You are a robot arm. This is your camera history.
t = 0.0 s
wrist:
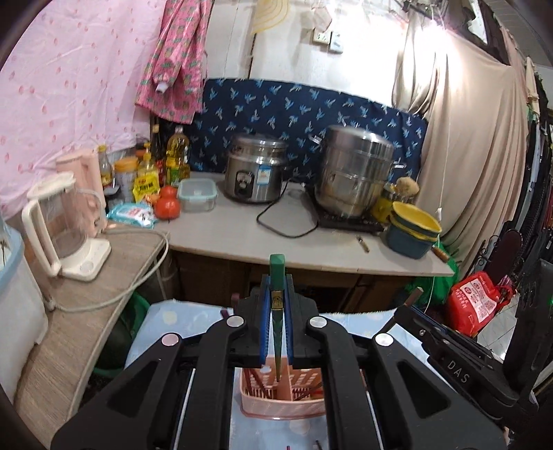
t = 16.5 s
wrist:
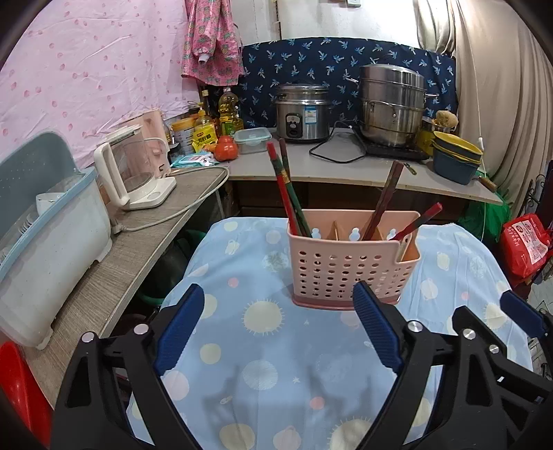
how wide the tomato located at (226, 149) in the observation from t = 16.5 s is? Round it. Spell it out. Nine centimetres.
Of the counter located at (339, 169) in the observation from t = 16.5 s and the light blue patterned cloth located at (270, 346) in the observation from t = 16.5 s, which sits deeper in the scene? The counter.
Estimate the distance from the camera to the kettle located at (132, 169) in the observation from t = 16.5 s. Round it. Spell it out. Fifty-six centimetres.
